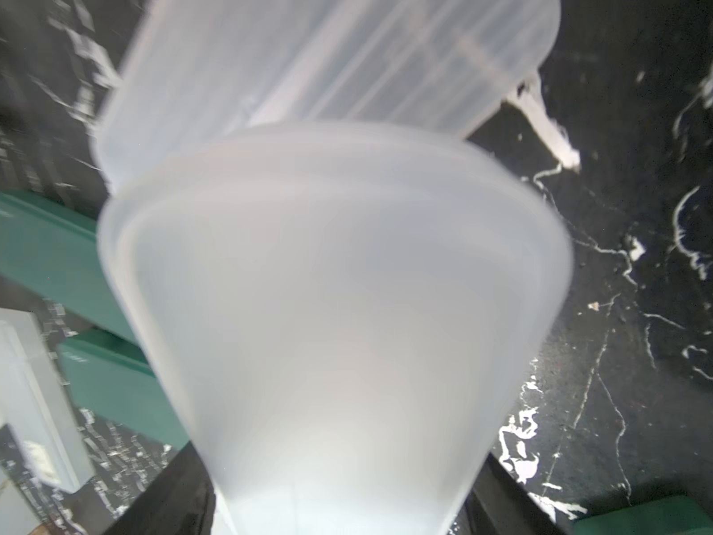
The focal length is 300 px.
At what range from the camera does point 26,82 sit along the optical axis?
0.205 meters

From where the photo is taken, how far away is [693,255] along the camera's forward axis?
147 mm

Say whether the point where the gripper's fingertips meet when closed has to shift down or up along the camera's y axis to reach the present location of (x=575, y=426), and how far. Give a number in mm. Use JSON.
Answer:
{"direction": "down", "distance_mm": 36}

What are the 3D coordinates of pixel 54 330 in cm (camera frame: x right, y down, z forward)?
(-30.4, 5.8, 28.1)

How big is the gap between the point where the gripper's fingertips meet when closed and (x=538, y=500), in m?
0.192

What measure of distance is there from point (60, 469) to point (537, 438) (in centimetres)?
46.9

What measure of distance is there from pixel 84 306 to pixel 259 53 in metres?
0.221

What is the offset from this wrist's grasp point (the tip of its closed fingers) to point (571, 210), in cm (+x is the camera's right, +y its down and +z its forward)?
(11.0, -7.7, 5.8)

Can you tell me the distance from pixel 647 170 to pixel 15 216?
0.394 m

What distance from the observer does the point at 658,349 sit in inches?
6.38

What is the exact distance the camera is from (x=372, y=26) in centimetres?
14.7

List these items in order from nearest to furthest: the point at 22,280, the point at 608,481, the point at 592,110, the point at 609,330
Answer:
the point at 592,110 → the point at 609,330 → the point at 608,481 → the point at 22,280

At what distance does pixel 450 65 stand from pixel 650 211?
4.39 inches

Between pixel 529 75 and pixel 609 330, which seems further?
pixel 609 330

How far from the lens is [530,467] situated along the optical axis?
19.9 centimetres

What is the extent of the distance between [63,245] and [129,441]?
21.4cm

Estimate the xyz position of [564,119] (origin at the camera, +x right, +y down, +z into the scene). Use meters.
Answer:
(0.094, -0.063, 0.143)

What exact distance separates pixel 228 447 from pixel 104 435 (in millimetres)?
386

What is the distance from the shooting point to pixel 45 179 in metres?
0.227

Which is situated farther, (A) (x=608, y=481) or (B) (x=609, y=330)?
(A) (x=608, y=481)

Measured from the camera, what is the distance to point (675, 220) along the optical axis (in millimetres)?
145

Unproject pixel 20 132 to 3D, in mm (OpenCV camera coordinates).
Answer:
(-263, -99, 219)

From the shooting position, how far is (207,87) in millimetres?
160

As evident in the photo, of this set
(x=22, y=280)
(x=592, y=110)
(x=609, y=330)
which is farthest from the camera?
(x=22, y=280)

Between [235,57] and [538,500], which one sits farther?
[538,500]

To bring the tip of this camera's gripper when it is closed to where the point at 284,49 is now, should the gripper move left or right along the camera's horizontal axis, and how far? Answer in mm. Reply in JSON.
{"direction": "left", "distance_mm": 31}

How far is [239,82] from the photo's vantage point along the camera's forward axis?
6.15 inches
